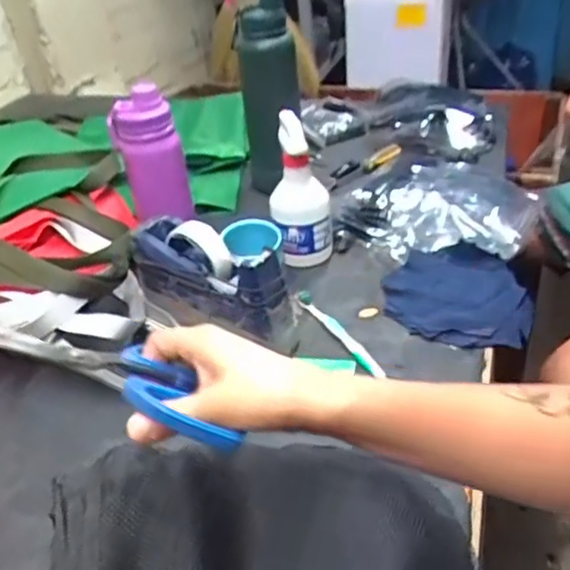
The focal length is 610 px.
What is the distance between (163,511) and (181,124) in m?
0.96

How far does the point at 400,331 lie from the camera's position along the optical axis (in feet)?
2.23

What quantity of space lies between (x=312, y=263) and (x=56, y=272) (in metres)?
0.32

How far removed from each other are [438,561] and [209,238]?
0.38 m

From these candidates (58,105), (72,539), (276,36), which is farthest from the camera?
(58,105)

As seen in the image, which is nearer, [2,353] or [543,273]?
[2,353]

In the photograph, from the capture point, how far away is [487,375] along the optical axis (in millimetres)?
626

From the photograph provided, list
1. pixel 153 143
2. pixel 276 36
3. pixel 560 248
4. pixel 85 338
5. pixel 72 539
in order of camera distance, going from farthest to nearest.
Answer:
1. pixel 560 248
2. pixel 276 36
3. pixel 153 143
4. pixel 85 338
5. pixel 72 539

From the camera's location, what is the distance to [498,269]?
0.75m

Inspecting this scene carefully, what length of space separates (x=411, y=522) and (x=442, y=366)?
21.3cm

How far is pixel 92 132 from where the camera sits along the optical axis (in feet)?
3.97

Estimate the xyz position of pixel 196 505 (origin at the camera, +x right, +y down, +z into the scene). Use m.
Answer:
(-0.063, 0.157, 0.432)

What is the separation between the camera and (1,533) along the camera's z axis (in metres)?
0.51

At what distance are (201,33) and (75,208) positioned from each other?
1.89m

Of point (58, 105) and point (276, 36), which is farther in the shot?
point (58, 105)

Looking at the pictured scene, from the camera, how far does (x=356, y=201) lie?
2.864ft

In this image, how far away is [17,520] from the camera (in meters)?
0.51

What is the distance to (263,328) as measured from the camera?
2.105 ft

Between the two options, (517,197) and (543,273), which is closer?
(517,197)

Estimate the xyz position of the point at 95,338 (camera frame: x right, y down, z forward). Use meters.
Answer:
(-0.208, 0.059, 0.667)

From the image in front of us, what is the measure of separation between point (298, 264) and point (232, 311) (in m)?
0.18

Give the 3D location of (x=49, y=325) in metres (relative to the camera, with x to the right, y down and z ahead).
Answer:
(-0.262, 0.045, 0.674)

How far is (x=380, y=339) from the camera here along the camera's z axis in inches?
26.37
